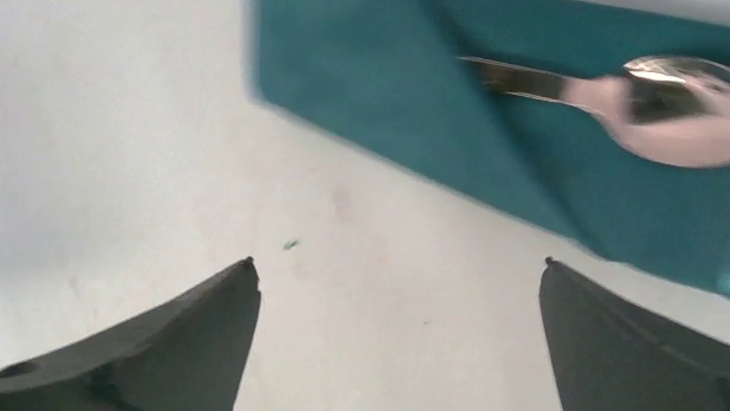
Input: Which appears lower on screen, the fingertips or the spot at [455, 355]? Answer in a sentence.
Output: In the photo, the spot at [455, 355] appears lower than the fingertips.
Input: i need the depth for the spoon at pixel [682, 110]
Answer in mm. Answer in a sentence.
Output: The z-distance from the camera to the spoon at pixel [682, 110] is 192 mm.
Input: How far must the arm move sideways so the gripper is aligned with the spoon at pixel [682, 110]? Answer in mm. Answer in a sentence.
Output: The arm's lateral step to align the jaws with the spoon at pixel [682, 110] is 108 mm right.
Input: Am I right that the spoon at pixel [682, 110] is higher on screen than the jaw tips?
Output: Yes.
